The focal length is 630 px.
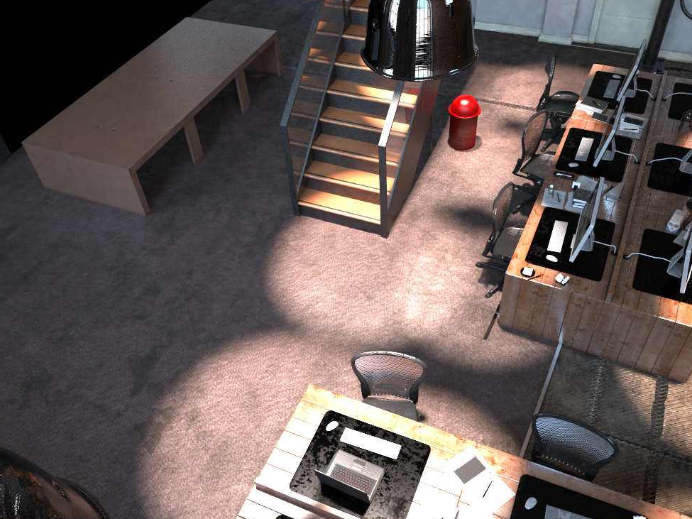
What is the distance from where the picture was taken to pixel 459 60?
2.29m

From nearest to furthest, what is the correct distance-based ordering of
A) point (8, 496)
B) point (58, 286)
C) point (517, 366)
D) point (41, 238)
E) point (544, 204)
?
point (8, 496) → point (517, 366) → point (544, 204) → point (58, 286) → point (41, 238)

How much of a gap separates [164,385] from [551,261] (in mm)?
3824

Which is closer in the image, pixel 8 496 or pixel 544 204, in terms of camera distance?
pixel 8 496

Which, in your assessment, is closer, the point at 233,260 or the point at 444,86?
the point at 233,260

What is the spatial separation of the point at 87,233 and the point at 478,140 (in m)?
5.14

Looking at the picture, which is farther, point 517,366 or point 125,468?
point 517,366

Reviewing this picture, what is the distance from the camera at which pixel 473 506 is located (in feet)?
14.1

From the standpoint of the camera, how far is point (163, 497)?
5233 mm

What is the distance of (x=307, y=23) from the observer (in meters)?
11.3

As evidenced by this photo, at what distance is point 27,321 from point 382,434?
4.20m

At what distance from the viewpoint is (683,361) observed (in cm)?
552

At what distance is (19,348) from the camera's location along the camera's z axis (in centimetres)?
644

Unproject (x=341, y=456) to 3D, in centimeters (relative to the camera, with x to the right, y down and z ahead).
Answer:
(-4, 143, 458)

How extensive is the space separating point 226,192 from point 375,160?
2.04m

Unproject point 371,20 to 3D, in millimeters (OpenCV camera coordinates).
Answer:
(93, -869, 2281)

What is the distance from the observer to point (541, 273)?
5.73m

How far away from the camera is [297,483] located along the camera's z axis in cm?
447

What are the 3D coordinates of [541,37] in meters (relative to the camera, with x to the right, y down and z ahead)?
(3.20, -3.62, 10.25)

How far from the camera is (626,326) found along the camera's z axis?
5.54 metres

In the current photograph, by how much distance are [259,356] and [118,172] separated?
2924 millimetres

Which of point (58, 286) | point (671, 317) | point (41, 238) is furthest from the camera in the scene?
point (41, 238)

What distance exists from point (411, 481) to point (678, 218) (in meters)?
3.68
